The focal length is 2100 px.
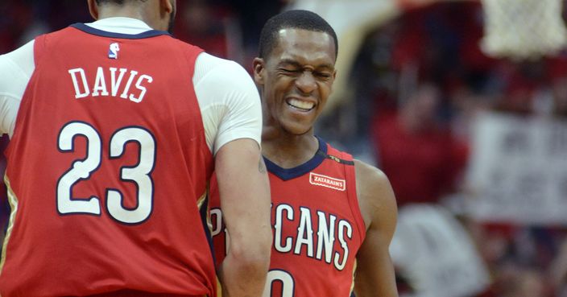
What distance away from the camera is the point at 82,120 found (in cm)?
618

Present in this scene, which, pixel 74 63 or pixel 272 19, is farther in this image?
pixel 272 19

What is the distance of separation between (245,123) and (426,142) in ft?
41.7

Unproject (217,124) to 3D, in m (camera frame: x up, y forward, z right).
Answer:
(0.07, 6.43, -0.20)

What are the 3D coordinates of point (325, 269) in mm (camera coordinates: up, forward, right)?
(-440, 7664, 154)

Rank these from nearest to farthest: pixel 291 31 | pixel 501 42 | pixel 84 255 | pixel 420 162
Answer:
pixel 84 255, pixel 291 31, pixel 501 42, pixel 420 162

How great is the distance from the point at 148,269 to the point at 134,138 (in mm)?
395

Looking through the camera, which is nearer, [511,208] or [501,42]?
[501,42]

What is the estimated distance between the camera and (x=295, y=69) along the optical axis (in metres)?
7.72

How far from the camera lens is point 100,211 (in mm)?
6074

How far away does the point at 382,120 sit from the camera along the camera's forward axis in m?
19.3

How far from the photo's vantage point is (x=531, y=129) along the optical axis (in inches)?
778

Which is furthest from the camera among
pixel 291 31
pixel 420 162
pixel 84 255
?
pixel 420 162

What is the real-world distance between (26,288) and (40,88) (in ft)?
2.00

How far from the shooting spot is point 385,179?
820cm

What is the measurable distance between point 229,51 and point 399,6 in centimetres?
228

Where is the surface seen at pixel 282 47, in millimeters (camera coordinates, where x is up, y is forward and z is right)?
(378, 7836, -5)

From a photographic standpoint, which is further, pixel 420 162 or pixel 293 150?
pixel 420 162

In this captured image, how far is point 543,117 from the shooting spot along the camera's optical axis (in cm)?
1994

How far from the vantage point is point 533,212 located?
20156 millimetres

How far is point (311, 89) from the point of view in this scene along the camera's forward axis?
25.0 feet

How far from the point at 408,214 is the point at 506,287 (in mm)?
1355

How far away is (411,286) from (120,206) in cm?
1280
